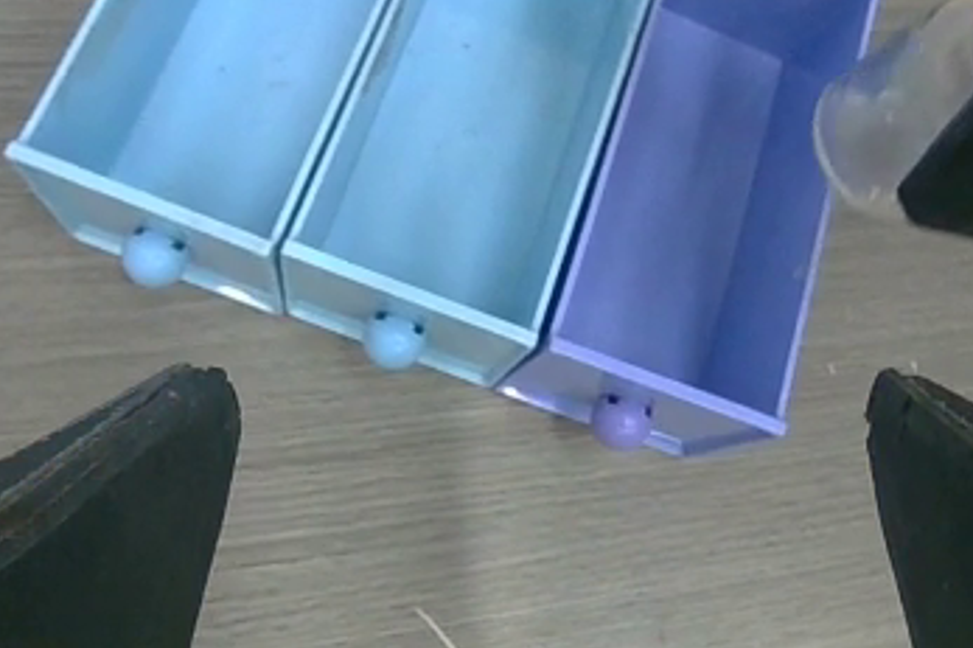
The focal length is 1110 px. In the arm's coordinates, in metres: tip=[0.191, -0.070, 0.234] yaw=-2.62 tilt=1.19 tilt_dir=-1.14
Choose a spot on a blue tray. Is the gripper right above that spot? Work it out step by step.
Blue tray: pixel (169, 144)
Going straight down, the gripper lands at: (401, 520)
Gap right in the picture ~ -0.083 m
Gap up in the picture ~ 0.122 m
Picture right, in the arm's axes = (cos(yaw), sin(yaw)) = (cos(-2.62), sin(-2.62)) = (-0.867, -0.498)
Picture up, in the arm's axes = (-sin(yaw), cos(yaw)) = (0.498, -0.867)
Move = gap right * picture right + gap up * picture up = -0.083 * (-0.867, -0.498) + 0.122 * (0.498, -0.867) = (0.133, -0.064) m
Target = tip + move = (0.191, -0.070) + (0.133, -0.064) = (0.324, -0.134) m
Distance to move = sqrt(0.133**2 + (-0.064)**2) = 0.148 m
Lined up (within 0.02 m)? 0.148 >= 0.02, so no
